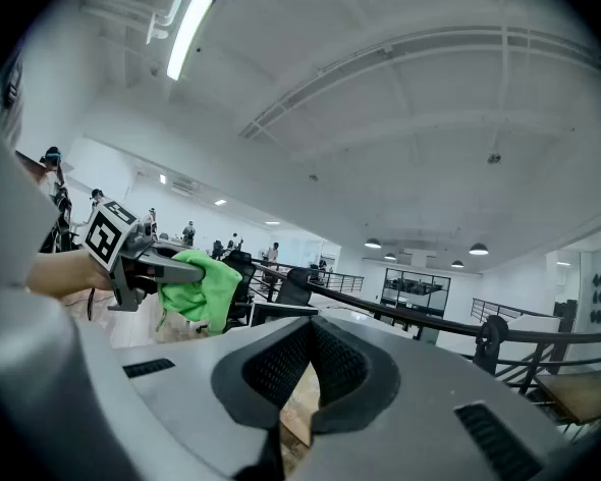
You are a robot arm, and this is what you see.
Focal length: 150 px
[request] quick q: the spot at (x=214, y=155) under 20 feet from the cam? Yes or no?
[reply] Yes.
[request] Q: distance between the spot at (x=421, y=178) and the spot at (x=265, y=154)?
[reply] 11.7 feet.
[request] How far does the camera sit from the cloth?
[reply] 0.8 feet.
